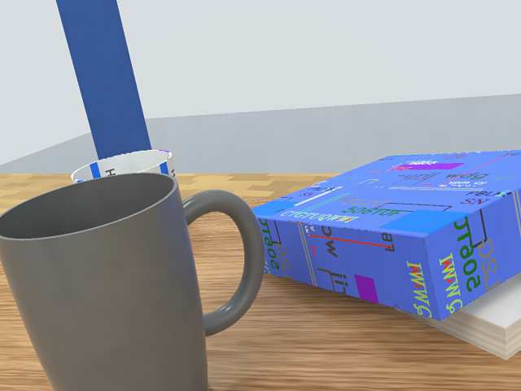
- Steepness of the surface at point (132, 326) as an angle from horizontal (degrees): 88
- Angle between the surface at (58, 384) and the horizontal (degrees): 84
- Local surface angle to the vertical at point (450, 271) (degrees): 9
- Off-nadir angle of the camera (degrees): 72
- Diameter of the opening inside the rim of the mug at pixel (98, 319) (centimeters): 7
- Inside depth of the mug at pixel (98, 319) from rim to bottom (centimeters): 9
